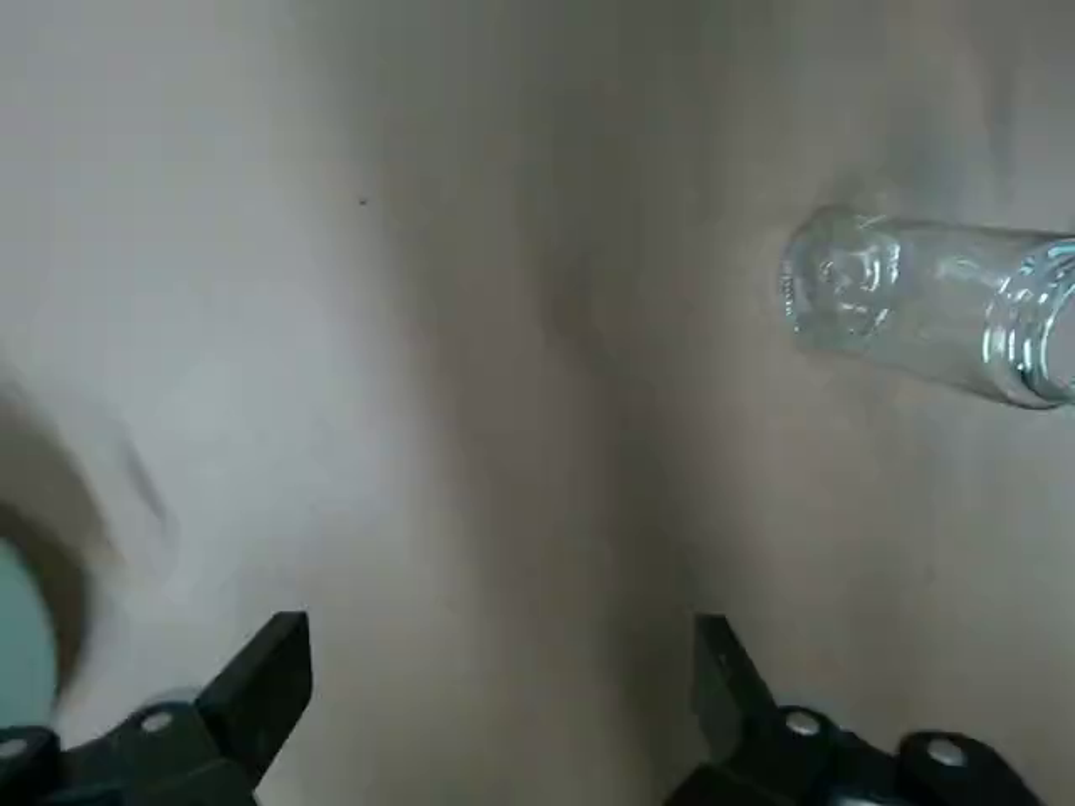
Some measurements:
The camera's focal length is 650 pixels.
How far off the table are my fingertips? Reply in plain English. I'd estimate 9.1 inches.
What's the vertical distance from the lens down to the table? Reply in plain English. The camera is at 14.3 inches.
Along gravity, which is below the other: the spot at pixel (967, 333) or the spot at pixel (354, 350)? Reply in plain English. The spot at pixel (354, 350) is lower.
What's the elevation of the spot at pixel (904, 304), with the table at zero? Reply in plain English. It's 3.4 inches up.
